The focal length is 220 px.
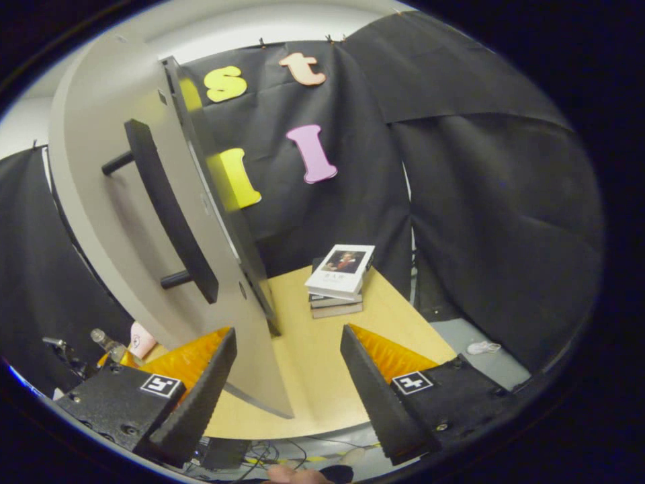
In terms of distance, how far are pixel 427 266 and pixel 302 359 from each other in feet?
3.023

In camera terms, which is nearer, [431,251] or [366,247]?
[366,247]

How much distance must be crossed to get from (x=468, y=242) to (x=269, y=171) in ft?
3.059

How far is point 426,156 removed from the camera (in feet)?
2.597

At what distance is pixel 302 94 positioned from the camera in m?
0.720

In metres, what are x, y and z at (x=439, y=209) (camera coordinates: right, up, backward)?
(0.548, 0.170, -0.884)

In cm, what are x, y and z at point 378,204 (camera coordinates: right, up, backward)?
(26.8, 19.6, -97.6)

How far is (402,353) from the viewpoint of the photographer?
0.103m

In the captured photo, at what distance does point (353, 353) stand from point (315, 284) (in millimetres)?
532

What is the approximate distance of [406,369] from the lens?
8.7cm

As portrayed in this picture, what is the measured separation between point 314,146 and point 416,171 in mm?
479

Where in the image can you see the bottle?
(109,343)

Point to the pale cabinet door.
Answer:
[120,202]

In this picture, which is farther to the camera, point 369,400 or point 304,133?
point 304,133

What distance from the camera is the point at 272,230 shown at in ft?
2.898

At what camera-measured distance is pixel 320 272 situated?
2.257 feet

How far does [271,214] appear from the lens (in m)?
0.861

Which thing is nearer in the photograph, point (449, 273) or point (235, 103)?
point (235, 103)

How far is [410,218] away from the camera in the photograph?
1.062 meters
